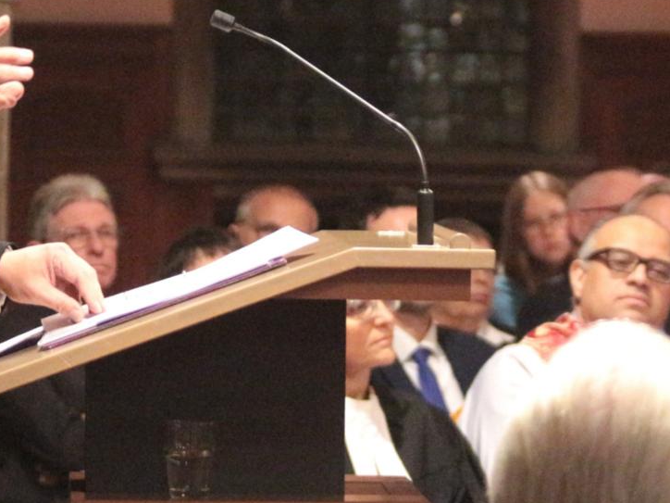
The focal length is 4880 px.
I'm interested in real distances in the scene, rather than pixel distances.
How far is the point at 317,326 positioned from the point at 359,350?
12.5ft

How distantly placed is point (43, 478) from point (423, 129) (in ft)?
64.1

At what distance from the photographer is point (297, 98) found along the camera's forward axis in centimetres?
2909

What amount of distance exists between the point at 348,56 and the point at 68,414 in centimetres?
1927

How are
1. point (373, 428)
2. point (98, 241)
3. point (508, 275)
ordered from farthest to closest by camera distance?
1. point (508, 275)
2. point (98, 241)
3. point (373, 428)

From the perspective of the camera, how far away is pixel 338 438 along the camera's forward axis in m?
6.41

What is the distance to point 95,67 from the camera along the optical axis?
28158 mm

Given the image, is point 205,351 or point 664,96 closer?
point 205,351

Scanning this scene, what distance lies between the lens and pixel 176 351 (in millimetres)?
6439

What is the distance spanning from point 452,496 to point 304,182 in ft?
59.5

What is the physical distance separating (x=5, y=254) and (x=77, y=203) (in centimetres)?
605

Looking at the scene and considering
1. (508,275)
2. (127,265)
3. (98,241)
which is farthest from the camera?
(127,265)

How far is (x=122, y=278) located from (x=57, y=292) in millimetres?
23422

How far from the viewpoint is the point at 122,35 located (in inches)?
1110

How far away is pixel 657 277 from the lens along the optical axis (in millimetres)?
11006

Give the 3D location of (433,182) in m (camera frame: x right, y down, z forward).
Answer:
(0.57, -0.40, 28.21)

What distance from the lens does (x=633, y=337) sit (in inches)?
189

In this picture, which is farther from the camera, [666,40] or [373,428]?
[666,40]

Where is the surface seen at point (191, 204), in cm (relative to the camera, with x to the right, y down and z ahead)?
(-84, -28, 2846)

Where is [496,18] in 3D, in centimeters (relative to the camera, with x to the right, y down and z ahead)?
(97, -140, 2943)

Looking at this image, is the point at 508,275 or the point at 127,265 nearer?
the point at 508,275

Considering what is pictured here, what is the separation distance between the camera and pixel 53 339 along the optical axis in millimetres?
5860

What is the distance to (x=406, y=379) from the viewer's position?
11720 mm
